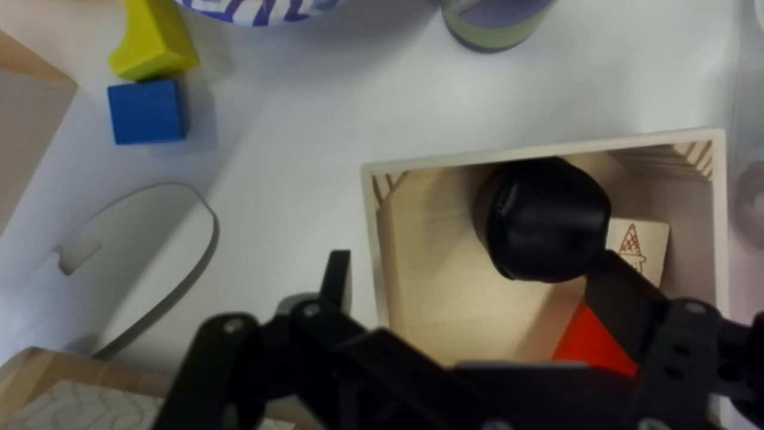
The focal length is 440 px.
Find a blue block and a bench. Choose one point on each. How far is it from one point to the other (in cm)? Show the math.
Blue block: at (147, 112), depth ≈ 21.7 cm
Bench: at (280, 180), depth ≈ 23.5 cm
Offset in the image plane ≈ 7.0 cm
Depth offset = 23.5 - 21.7 = 1.8 cm
Straight-line distance = √(offset in the image plane² + depth offset²) = √(7.0² + 1.8²) = 7.2 cm
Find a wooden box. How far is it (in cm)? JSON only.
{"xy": [439, 263], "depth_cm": 23.1}
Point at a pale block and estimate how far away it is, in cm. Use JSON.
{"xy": [638, 248], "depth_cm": 19.1}
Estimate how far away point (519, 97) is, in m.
0.220
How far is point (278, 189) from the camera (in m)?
0.235
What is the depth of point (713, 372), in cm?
8.6
